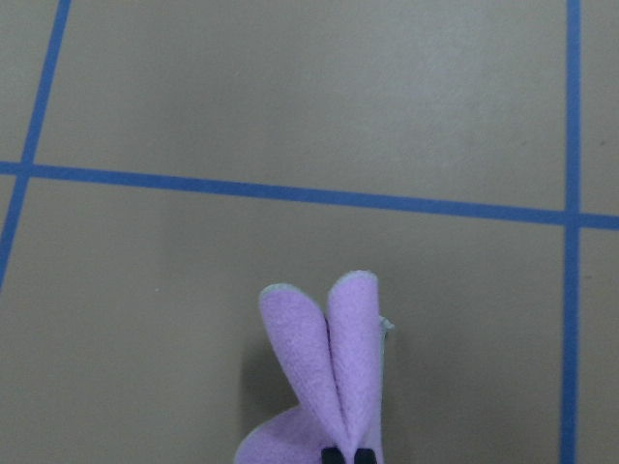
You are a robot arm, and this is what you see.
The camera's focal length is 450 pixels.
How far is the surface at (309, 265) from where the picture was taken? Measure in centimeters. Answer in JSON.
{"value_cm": 30.4}
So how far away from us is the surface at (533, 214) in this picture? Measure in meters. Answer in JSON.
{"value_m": 0.302}
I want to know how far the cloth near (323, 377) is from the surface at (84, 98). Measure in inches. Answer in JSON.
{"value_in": 11.3}
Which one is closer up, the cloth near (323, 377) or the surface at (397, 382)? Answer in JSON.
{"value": "cloth near (323, 377)"}
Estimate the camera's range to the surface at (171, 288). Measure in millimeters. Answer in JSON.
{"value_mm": 306}
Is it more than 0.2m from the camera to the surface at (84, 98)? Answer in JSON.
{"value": true}
